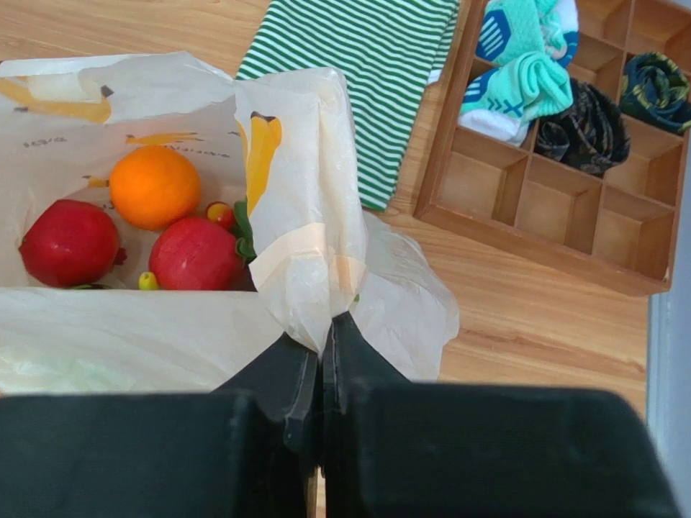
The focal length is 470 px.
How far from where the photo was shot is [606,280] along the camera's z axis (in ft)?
1.64

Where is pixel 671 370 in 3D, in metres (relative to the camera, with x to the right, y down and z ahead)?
(0.355, 0.121, 0.520)

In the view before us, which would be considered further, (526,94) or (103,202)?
(526,94)

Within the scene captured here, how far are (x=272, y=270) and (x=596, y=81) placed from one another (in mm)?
587

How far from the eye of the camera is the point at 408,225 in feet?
1.60

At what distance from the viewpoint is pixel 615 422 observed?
3.3 cm

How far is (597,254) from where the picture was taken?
51.9cm

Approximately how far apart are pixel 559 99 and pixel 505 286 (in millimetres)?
189

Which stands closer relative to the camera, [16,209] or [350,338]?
[350,338]

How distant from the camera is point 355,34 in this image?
51.4cm

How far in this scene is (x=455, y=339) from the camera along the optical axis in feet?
1.55

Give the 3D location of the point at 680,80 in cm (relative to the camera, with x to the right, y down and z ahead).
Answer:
(36.9, -19.7, 52.6)

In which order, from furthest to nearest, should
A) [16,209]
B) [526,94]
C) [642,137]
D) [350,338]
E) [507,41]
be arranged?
[642,137] > [507,41] > [526,94] > [16,209] > [350,338]

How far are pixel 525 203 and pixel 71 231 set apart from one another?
44.1 centimetres

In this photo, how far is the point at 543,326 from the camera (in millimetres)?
493

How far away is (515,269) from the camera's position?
50.0 cm

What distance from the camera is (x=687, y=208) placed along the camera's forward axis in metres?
0.56

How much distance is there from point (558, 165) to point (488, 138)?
7.8 centimetres

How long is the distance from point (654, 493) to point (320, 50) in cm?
53.2

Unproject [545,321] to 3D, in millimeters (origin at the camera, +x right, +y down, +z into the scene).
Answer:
(209, 66, 495)

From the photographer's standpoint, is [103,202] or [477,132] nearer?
[103,202]

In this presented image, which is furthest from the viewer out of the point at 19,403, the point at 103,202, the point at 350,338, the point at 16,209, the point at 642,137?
the point at 642,137

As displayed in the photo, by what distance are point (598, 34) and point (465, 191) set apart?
28.4 centimetres
